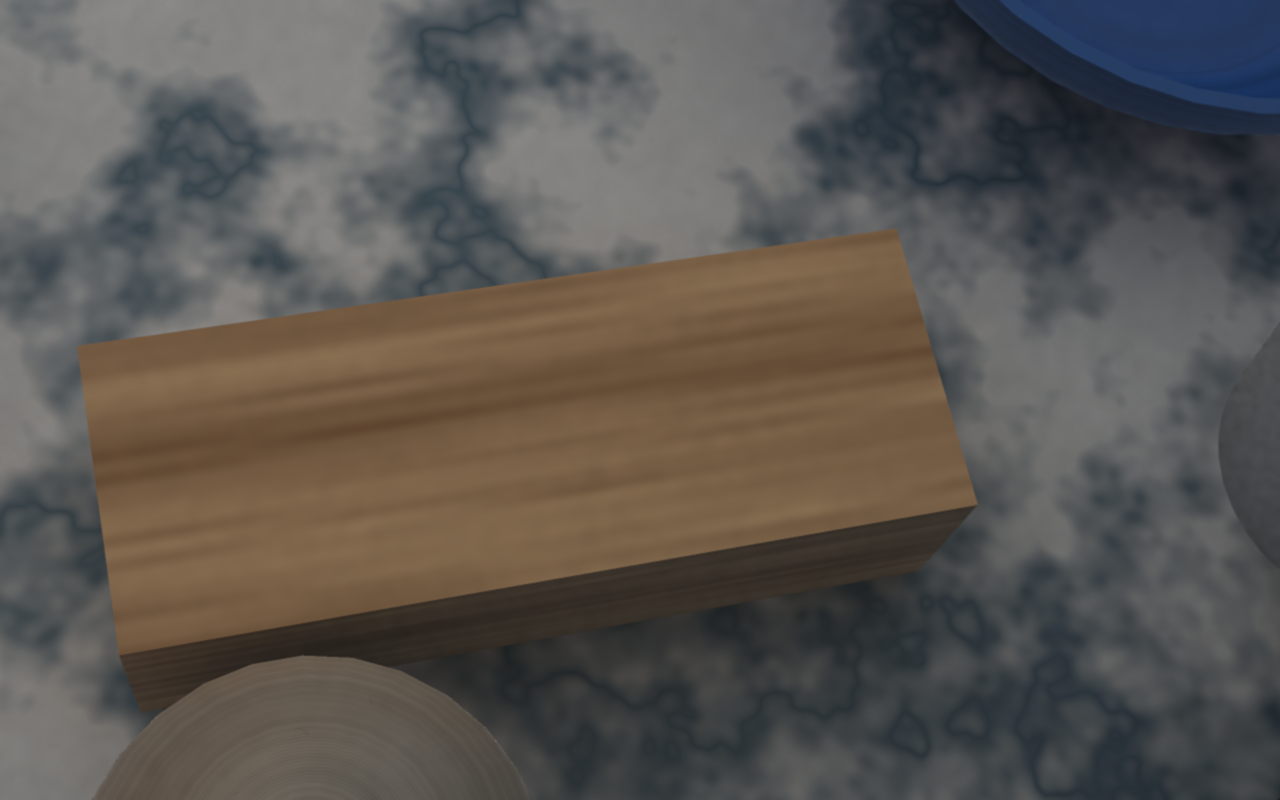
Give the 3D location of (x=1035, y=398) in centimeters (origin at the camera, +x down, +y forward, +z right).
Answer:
(0.0, 36.7, 7.2)

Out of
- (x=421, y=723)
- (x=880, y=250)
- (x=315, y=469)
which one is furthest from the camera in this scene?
(x=880, y=250)

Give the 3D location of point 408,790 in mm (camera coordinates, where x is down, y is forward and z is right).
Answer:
(51, 262, -30)

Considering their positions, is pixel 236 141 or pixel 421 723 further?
pixel 236 141

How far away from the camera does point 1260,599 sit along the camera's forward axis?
35.8 cm

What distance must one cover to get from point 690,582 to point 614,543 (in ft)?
0.070

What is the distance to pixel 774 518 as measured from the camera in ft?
1.026

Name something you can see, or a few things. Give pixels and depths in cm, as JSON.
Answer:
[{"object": "block", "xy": [518, 460], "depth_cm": 31.1}]

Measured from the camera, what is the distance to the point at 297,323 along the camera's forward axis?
1.030 ft

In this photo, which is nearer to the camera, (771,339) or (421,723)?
(421,723)

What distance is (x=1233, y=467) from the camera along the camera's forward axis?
360 mm

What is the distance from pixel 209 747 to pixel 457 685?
0.073 meters

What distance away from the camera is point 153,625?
293mm

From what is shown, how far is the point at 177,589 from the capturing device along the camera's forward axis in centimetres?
29.6

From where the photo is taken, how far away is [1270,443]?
342 millimetres

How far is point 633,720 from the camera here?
1.095 feet

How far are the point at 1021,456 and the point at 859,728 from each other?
60 millimetres

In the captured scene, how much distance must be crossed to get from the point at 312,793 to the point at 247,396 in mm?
74
